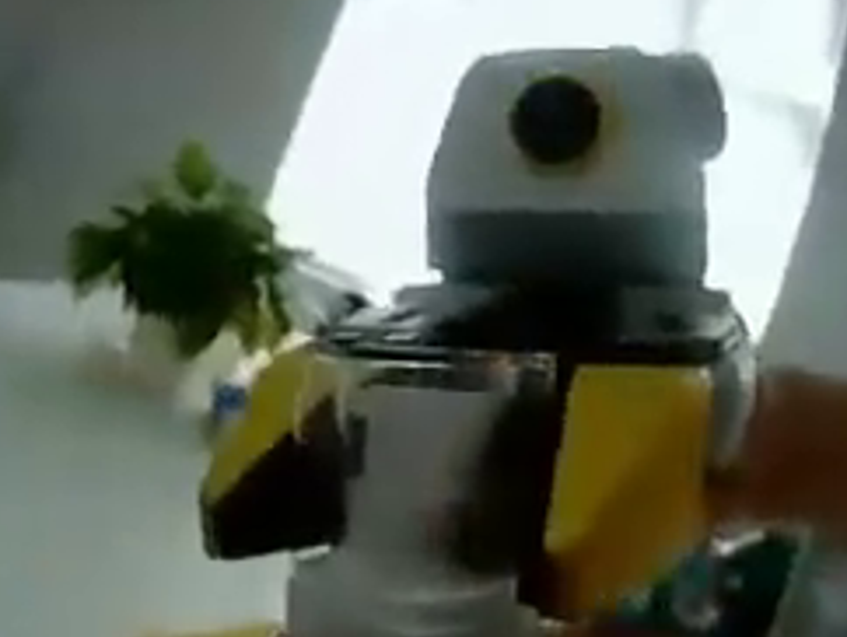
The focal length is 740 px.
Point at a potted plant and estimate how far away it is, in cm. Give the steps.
Position in the image: (194, 257)
Opposite edges: (133, 318), (263, 218)
Span in pixels = sqrt((263 - 133)^2 + (318 - 218)^2) = 164 px
Real span ≈ 25.4 cm
Distance = focal length * real span / span in pixels = 740 * 25.4 / 164 = 114.6 cm
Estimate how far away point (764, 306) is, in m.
2.202
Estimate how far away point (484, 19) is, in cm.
242.2
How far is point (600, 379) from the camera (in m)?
0.099
